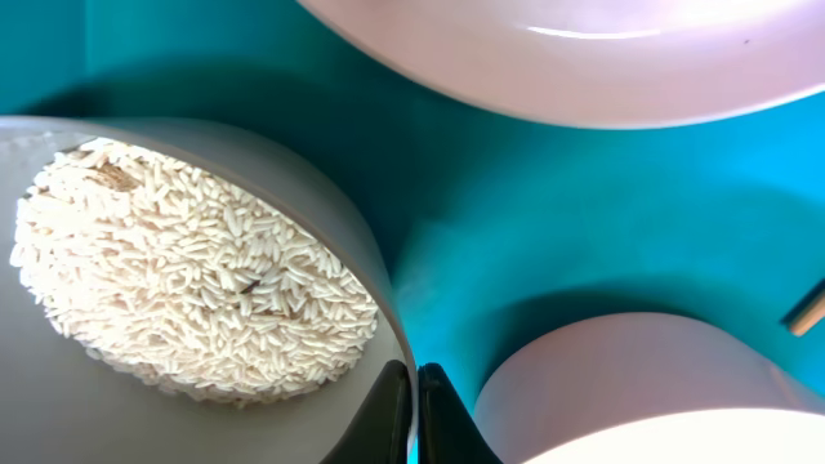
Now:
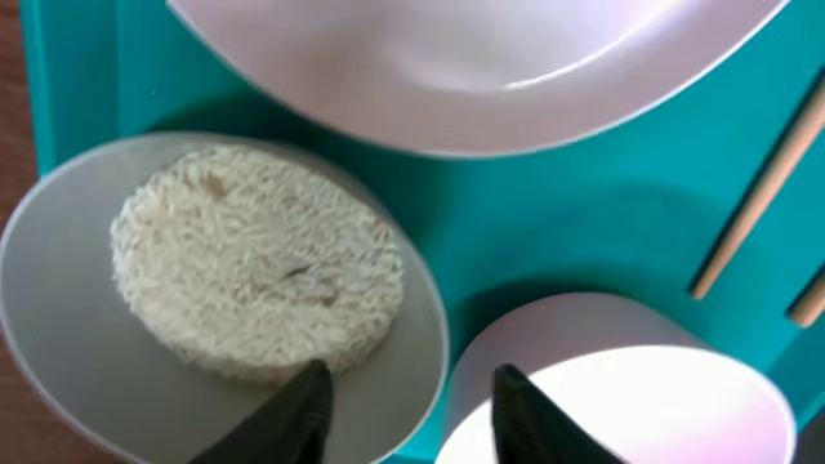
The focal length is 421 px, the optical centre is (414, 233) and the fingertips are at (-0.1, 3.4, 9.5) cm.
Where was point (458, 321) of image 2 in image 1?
[481, 341]
